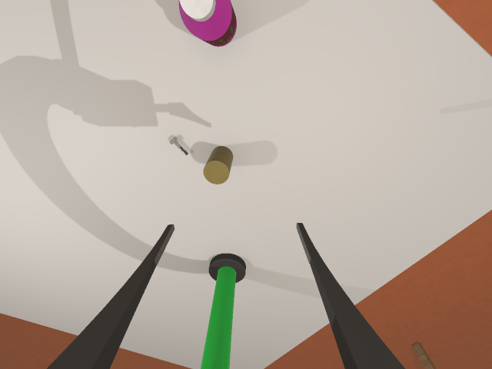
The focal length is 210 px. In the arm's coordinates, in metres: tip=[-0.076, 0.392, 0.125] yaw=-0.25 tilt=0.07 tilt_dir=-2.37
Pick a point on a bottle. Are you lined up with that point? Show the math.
Bottle: pixel (209, 20)
Spot straight below the gripper: (245, 143)
Offset right in the image ≈ -0.029 m
Offset up in the image ≈ 0.157 m
Image right, in the arm's axes = (cos(yaw), sin(yaw)) = (cos(-0.25), sin(-0.25)) = (0.969, -0.247)
Image up, in the arm's axes = (-sin(yaw), cos(yaw)) = (0.247, 0.969)
Move = offset right × image right + offset up × image up = -0.029 × (0.969, -0.247) + 0.157 × (0.247, 0.969) = (0.011, 0.159) m
Target = tip + move = (-0.076, 0.392) + (0.011, 0.159) = (-0.065, 0.551) m
Distance to move = √(0.011² + 0.159²) = 0.159 m
Lined up (within 0.02 m)? 0.159 ≥ 0.02, so no
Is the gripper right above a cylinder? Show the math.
Cylinder: pixel (218, 165)
Spot straight below the gripper: (245, 143)
Offset right in the image ≈ -0.038 m
Offset up in the image ≈ -0.013 m
Image right, in the arm's axes = (cos(yaw), sin(yaw)) = (cos(-0.25), sin(-0.25)) = (0.969, -0.247)
Image up, in the arm's axes = (-sin(yaw), cos(yaw)) = (0.247, 0.969)
Move = offset right × image right + offset up × image up = -0.038 × (0.969, -0.247) + (-0.013) × (0.247, 0.969) = (-0.040, -0.003) m
Target = tip + move = (-0.076, 0.392) + (-0.040, -0.003) = (-0.116, 0.389) m
Distance to move = √((-0.040)² + (-0.003)²) = 0.040 m
Lined up (within 0.02 m)? 0.040 ≥ 0.02, so no
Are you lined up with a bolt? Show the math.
Bolt: pixel (177, 144)
Spot straight below the gripper: (245, 143)
Offset right in the image ≈ -0.118 m
Offset up in the image ≈ 0.000 m
Image right, in the arm's axes = (cos(yaw), sin(yaw)) = (cos(-0.25), sin(-0.25)) = (0.969, -0.247)
Image up, in the arm's axes = (-sin(yaw), cos(yaw)) = (0.247, 0.969)
Move = offset right × image right + offset up × image up = -0.118 × (0.969, -0.247) + 0.000 × (0.247, 0.969) = (-0.114, 0.029) m
Target = tip + move = (-0.076, 0.392) + (-0.114, 0.029) = (-0.190, 0.421) m
Distance to move = √((-0.114)² + 0.029²) = 0.118 m
Lined up (within 0.02 m)? 0.118 ≥ 0.02, so no
